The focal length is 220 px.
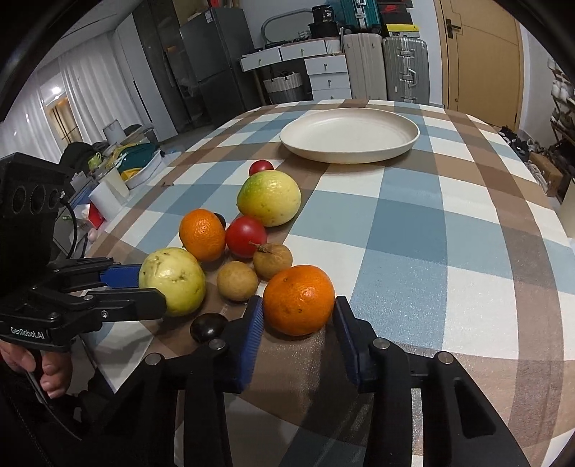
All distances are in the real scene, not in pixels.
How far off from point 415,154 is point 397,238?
6.21 inches

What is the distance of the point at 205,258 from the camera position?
15.6 centimetres

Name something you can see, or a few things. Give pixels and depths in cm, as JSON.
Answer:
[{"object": "red tomato", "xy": [246, 237], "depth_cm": 15.8}, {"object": "small mandarin", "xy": [299, 300], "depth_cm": 10.6}]

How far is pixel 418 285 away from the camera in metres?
0.13

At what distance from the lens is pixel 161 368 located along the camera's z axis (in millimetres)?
61

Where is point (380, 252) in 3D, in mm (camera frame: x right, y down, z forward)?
(61, 3, 155)

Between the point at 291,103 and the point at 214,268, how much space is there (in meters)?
0.55

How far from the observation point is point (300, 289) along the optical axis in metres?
0.11

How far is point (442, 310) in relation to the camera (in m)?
0.12

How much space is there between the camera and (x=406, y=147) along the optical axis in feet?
0.69

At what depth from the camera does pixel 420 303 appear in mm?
124

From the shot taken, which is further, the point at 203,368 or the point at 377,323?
the point at 377,323

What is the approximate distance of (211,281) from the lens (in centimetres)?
16.9

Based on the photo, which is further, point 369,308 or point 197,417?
point 369,308

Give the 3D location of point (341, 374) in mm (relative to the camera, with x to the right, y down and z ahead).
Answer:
(24, 70, 107)

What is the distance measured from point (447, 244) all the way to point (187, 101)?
3.06 metres

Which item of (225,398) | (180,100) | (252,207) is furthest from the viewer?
(180,100)

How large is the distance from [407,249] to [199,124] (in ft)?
9.83
